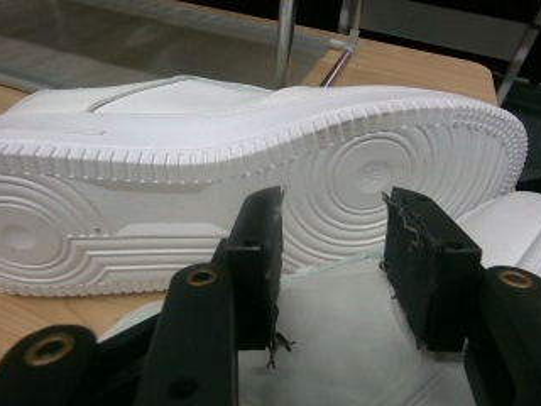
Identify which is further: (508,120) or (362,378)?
(508,120)

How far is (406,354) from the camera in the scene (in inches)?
3.13

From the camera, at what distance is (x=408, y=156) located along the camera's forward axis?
0.511ft

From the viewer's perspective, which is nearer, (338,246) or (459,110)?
(459,110)

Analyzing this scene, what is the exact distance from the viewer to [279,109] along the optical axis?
154mm

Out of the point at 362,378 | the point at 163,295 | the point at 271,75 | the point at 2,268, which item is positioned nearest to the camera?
the point at 362,378

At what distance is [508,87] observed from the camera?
1452 millimetres

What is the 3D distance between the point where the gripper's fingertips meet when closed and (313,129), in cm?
4.6

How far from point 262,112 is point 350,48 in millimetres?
350

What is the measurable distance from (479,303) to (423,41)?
1.690 m

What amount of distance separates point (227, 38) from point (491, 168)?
384 mm

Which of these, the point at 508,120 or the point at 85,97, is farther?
the point at 85,97

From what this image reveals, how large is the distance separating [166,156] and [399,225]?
90mm

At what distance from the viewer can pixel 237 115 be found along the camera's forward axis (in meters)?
0.158

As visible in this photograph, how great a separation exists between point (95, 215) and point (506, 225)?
15.7 cm

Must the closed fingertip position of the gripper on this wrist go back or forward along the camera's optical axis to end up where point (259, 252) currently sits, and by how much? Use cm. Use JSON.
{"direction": "back", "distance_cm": 3.6}

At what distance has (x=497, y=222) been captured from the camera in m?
0.125

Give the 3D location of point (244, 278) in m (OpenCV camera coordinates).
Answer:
(-0.005, 0.016, 0.077)

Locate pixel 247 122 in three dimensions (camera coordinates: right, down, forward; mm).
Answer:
(-9, -33, 153)

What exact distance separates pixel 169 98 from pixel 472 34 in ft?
5.300

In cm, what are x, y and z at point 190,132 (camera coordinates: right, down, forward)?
(-3.2, -2.9, 15.3)

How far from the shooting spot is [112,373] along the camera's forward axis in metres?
0.065

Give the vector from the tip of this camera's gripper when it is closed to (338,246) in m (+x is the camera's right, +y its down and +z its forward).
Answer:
(0.015, 0.014, 0.063)

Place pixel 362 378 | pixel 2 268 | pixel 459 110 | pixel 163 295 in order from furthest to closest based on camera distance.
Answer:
pixel 163 295 > pixel 2 268 > pixel 459 110 > pixel 362 378

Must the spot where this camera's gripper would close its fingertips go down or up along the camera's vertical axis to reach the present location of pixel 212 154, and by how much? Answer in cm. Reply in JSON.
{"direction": "up", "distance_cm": 2.5}

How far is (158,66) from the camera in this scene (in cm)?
39.0

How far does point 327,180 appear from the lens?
0.509 feet
